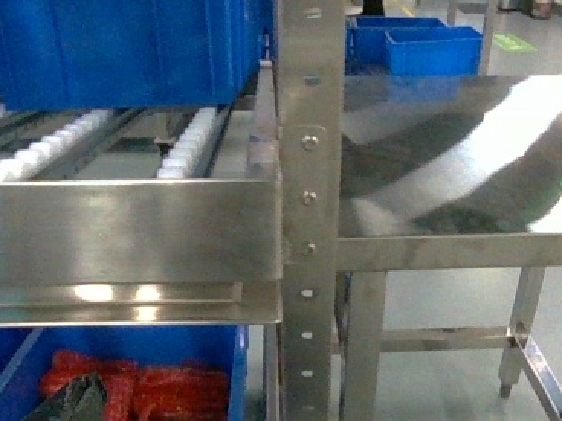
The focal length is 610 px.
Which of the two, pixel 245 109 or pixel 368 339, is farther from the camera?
pixel 245 109

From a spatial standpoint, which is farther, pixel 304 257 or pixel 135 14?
pixel 135 14

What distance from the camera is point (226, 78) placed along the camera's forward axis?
2.734 feet

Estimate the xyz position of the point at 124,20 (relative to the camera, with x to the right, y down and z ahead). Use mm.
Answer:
(-199, -241, 809)

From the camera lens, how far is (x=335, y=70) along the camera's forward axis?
0.479 metres

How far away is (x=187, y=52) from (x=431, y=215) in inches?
15.43

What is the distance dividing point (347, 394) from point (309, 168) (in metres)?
0.306

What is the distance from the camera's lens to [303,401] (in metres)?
0.636

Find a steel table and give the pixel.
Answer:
(527, 163)

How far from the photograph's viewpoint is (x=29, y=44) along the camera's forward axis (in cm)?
82.7

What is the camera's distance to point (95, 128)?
77.6 cm

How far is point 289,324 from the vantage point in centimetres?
58.6

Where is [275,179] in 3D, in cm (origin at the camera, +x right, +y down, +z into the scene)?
(-0.3, -1.9, 38.4)

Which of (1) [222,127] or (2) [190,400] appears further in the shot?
(2) [190,400]

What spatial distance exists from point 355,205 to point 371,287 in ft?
0.312

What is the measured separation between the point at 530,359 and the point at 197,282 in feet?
3.765

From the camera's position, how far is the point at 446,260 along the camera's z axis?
1.993ft

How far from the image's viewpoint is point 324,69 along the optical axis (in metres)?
0.479
